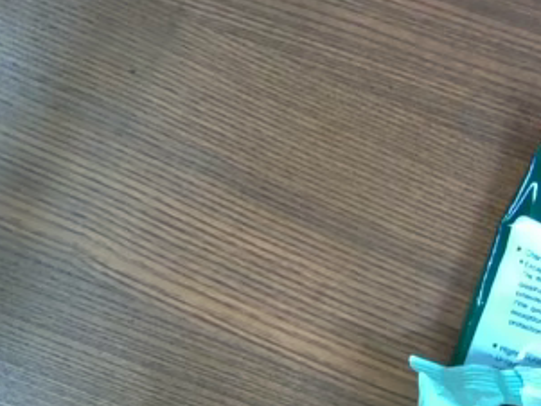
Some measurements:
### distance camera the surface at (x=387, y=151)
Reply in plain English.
The surface at (x=387, y=151) sits 8.7 inches from the camera.

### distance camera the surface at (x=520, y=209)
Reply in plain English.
The surface at (x=520, y=209) sits 8.7 inches from the camera.

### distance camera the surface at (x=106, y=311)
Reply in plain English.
The surface at (x=106, y=311) sits 8.2 inches from the camera.

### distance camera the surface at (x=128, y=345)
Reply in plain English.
The surface at (x=128, y=345) sits 8.2 inches from the camera.

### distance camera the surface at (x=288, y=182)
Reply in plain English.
The surface at (x=288, y=182) sits 8.5 inches from the camera.

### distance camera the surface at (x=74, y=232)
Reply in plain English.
The surface at (x=74, y=232) sits 8.2 inches from the camera.

